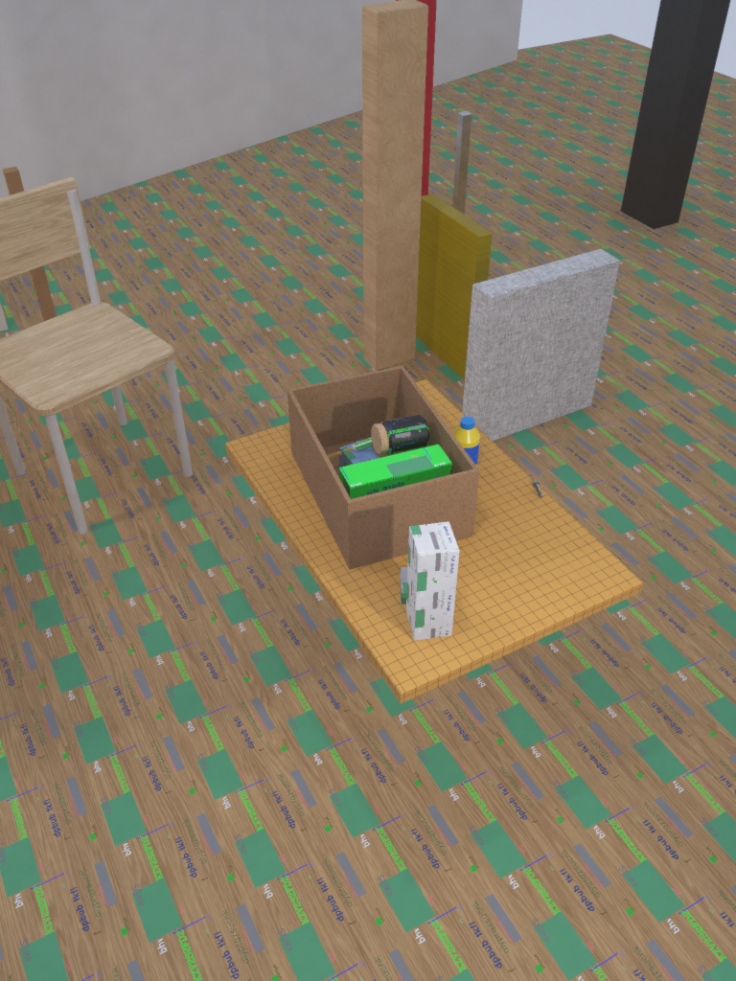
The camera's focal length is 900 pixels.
Question: Which object has the greater depth, the box at (431, 580) or pixel (525, 288)? Return JSON.
Answer: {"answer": "pixel (525, 288)"}

Question: is the jar at (400, 435) closer than 3.7 metres to the camera
Return JSON.
Answer: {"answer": true}

Question: Which one is closer up, the screwdriver at (355, 447) or pixel (723, 570)? Return JSON.
Answer: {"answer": "screwdriver at (355, 447)"}

Question: Tell me how far into the scene pixel (444, 485) sits, measured from the camera. Answer in m. Return JSON.
Answer: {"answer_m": 1.66}

Question: Estimate the real-world distance between the box at (431, 580) and the screwdriver at (355, 447). Answer in m. Return JSON.
Answer: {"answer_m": 0.45}

Question: What depth would a depth sensor at the camera report for pixel (390, 450)? Answer in m. Return JSON.
Answer: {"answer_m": 1.79}

Question: camera to pixel (478, 686) distance pls
Answer in m. Return JSON.
Answer: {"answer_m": 2.25}

Question: distance from camera to pixel (72, 934)? Answer in m. Return JSON.
Answer: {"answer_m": 1.80}

